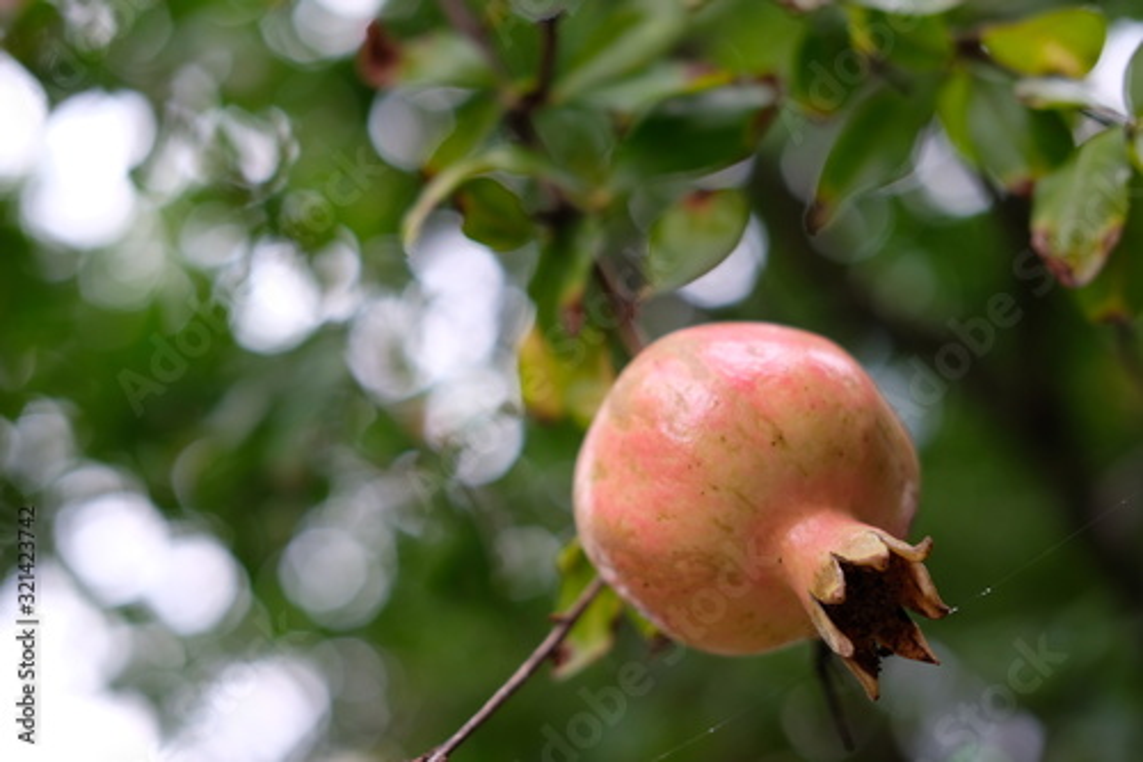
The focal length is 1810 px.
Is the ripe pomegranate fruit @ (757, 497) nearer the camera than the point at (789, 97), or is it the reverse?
ripe pomegranate fruit @ (757, 497)
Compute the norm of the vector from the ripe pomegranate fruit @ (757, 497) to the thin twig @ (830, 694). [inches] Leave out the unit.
2.6
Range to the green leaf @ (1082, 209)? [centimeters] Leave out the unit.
45.2
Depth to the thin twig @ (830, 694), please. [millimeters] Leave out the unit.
446
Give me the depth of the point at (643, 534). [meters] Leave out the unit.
0.415
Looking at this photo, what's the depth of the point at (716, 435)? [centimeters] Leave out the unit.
40.9
